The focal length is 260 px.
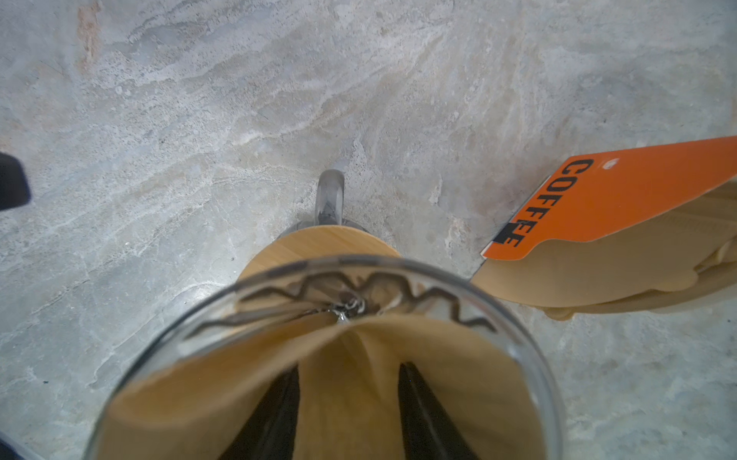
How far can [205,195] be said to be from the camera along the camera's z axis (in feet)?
0.736

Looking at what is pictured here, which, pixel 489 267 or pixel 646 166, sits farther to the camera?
pixel 489 267

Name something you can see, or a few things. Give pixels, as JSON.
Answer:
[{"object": "coffee filter", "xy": [223, 382]}, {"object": "dripper", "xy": [518, 331]}]

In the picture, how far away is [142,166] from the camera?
22.2 centimetres

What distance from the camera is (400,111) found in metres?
0.227

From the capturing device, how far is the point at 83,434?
22.8 cm

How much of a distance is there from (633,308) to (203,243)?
1.046 ft

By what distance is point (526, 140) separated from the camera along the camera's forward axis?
0.761 feet

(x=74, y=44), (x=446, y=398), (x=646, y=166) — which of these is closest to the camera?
(x=446, y=398)

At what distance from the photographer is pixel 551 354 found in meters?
0.240

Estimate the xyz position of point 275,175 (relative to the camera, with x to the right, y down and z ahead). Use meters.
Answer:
(-0.064, -0.044, 0.226)

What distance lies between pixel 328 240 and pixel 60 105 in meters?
0.272

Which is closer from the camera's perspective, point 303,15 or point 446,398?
point 446,398

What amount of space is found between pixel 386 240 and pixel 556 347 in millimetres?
186

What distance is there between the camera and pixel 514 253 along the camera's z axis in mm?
200

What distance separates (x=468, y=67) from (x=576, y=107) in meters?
0.104

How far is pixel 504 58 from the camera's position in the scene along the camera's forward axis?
22.8cm

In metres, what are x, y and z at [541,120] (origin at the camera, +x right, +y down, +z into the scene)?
(0.173, -0.092, 0.232)
